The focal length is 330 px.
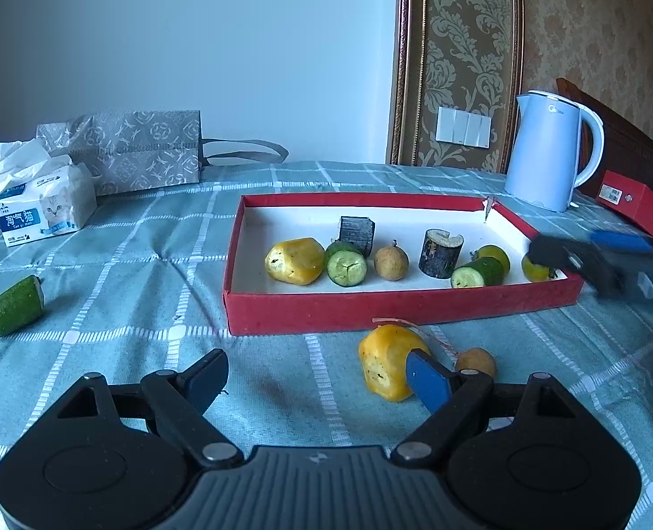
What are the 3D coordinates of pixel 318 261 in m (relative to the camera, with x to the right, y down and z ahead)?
(-0.006, -0.003, 0.261)

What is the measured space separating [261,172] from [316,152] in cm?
25.4

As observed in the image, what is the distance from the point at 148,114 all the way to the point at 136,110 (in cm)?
30.6

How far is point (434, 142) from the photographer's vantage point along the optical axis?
30.27 inches

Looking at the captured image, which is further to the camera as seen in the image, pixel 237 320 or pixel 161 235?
pixel 161 235

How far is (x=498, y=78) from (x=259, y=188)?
2.412 feet

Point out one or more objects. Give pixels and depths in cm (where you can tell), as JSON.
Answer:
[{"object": "red box", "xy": [636, 201]}, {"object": "tissue pack", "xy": [40, 205], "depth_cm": 28.9}, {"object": "grey patterned bag", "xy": [144, 152], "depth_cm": 43.8}, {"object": "longan", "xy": [477, 362]}, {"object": "pale blue kettle", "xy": [547, 152], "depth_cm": 51.6}, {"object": "red tray", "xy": [365, 310], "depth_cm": 20.8}]

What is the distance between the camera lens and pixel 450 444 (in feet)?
0.205

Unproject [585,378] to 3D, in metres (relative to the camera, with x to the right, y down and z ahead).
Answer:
(0.192, 0.081, 0.178)

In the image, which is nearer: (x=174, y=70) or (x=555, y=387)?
(x=555, y=387)

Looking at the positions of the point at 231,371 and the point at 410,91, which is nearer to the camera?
the point at 231,371

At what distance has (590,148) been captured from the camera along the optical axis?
2.658 feet

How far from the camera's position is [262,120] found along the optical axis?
70.7 centimetres

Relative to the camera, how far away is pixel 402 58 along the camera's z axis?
639 mm

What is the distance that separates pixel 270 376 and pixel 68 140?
1.578 ft

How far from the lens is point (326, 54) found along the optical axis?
2.164ft

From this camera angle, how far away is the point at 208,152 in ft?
1.940

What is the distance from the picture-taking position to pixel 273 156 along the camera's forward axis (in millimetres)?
631
